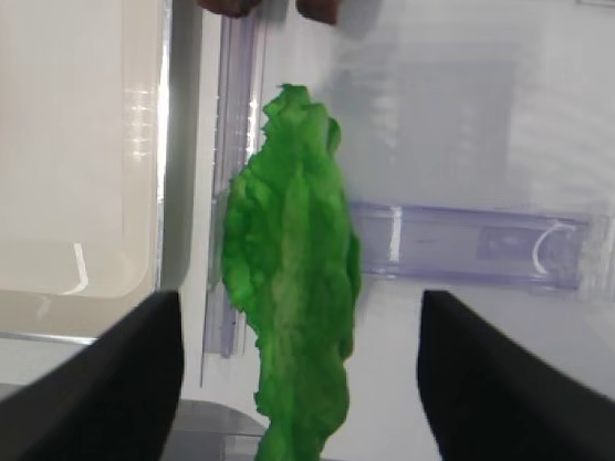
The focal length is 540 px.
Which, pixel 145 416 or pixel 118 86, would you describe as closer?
pixel 145 416

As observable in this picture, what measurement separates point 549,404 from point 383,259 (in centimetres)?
17.4

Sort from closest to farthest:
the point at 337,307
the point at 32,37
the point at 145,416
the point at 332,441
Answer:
1. the point at 145,416
2. the point at 337,307
3. the point at 32,37
4. the point at 332,441

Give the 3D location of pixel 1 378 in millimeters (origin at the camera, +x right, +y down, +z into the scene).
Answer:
(-146, 71, 261)

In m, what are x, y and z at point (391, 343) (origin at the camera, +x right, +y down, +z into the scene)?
(0.040, 0.054, 0.259)

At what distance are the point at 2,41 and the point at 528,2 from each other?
0.218 meters

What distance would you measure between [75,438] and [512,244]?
0.217 metres

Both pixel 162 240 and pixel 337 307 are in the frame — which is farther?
pixel 162 240

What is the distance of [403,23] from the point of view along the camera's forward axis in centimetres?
22.4

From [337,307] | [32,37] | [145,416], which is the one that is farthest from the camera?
[32,37]

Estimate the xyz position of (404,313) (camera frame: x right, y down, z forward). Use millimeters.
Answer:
(45, 39, 255)

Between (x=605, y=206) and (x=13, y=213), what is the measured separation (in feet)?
0.862

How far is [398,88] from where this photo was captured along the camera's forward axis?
231 millimetres

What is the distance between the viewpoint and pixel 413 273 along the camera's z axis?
9.84 inches

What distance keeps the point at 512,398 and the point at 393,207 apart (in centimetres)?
16.9

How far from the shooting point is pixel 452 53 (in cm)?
22.7

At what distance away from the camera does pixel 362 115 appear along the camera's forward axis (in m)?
0.233

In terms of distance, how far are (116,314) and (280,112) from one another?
4.94 inches

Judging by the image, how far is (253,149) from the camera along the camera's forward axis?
0.234 m

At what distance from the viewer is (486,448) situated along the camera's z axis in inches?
3.41

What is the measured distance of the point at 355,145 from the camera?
23.6cm

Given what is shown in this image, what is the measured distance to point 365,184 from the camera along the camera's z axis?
24.0cm
